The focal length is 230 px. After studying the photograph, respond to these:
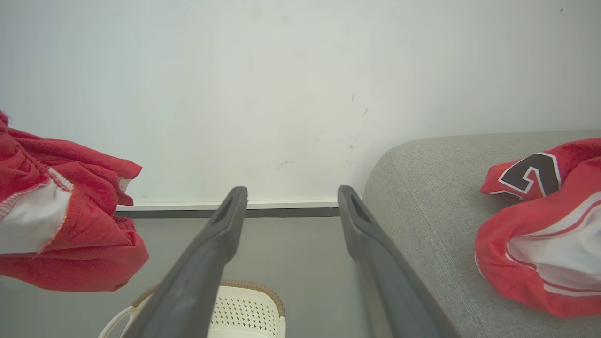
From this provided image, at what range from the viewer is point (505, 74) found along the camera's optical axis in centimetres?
46.0

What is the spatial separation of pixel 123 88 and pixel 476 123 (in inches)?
34.17

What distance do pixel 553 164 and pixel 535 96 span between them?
45.0 cm

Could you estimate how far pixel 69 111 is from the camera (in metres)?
0.60

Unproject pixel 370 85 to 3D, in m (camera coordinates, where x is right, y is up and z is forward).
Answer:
(0.153, 0.229, 0.502)

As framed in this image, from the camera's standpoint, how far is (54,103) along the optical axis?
0.58 meters

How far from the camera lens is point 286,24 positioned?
0.45 meters

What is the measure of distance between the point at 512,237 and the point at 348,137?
17.12 inches

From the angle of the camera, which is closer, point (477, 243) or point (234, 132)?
point (477, 243)

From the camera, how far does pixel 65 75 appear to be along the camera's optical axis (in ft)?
1.77

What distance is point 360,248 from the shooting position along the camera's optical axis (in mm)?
80

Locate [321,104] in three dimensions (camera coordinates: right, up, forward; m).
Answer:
(0.049, 0.196, 0.536)

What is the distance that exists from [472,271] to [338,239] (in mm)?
457

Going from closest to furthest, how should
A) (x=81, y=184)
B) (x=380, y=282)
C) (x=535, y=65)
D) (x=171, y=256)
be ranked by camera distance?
(x=380, y=282) → (x=81, y=184) → (x=535, y=65) → (x=171, y=256)

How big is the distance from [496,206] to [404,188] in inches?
4.59

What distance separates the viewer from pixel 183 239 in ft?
2.36

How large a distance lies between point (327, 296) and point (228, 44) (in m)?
0.61

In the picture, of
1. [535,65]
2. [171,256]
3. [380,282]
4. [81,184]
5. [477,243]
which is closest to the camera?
[380,282]

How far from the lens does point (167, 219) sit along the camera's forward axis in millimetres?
803

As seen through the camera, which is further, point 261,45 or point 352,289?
point 352,289

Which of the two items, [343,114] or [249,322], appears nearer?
[249,322]

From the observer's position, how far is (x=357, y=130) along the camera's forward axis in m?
0.56

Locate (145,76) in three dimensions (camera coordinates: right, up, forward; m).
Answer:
(-0.373, 0.268, 0.530)
